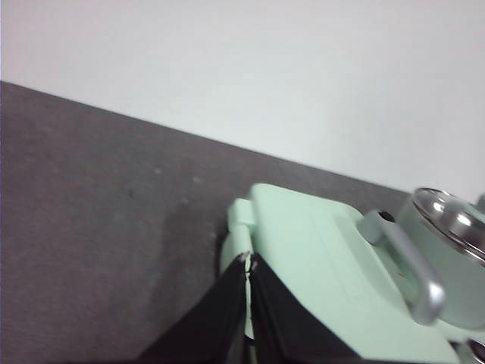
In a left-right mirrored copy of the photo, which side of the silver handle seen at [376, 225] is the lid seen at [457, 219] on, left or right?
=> Left
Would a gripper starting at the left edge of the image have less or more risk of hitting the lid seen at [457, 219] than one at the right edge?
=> Less
